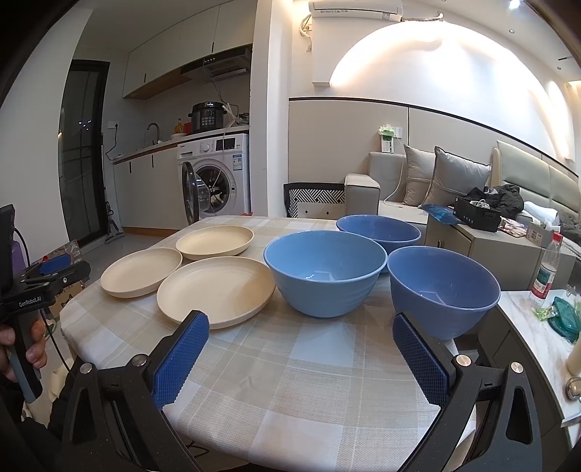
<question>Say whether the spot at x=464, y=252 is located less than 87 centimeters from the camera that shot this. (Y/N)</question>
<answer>Y</answer>
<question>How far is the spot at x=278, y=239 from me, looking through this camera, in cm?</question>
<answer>34.0 centimeters</answer>
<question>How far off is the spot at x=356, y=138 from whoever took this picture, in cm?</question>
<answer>165.4 centimeters</answer>
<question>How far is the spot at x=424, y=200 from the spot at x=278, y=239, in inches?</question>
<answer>55.8 inches</answer>
